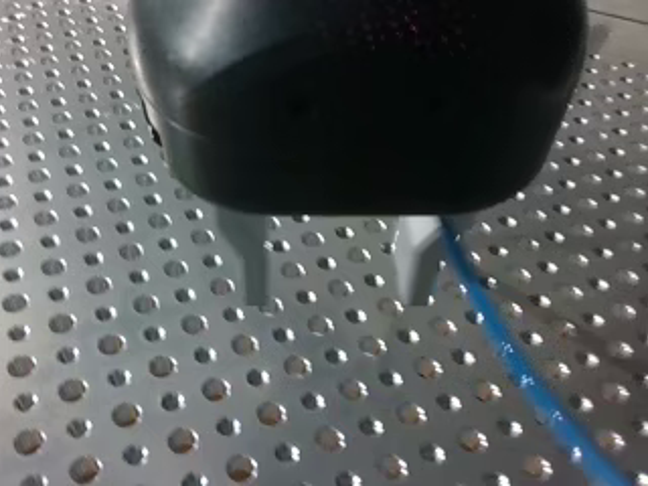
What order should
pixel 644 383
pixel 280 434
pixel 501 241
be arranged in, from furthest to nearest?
pixel 501 241, pixel 644 383, pixel 280 434

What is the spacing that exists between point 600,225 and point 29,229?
239 millimetres

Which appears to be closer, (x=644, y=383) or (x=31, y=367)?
(x=31, y=367)

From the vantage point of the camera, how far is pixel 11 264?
8.84 inches

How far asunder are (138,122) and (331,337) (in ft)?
0.50

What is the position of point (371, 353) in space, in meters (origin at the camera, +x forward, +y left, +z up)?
(0.216, -0.017, -0.039)

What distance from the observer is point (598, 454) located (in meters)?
0.20

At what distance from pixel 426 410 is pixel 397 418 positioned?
0.033ft

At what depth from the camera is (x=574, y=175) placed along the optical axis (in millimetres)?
300

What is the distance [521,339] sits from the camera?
0.746ft

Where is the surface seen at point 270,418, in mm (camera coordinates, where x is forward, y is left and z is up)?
(194, 17, -56)

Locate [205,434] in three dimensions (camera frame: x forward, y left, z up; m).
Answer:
(0.186, 0.036, -0.059)

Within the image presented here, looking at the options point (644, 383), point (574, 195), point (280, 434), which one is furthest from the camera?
point (574, 195)

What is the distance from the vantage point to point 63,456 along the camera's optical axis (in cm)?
17.6

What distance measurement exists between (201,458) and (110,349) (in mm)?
53

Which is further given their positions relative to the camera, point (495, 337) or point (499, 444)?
point (495, 337)

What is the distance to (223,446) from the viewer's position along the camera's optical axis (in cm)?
18.4

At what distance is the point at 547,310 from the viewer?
9.34 inches

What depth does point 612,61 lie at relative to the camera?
386 mm

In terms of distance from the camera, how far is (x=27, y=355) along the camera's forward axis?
7.81 inches

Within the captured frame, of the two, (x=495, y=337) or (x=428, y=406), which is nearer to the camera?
(x=428, y=406)

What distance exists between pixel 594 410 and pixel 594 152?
15.3cm

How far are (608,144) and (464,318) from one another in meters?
0.15
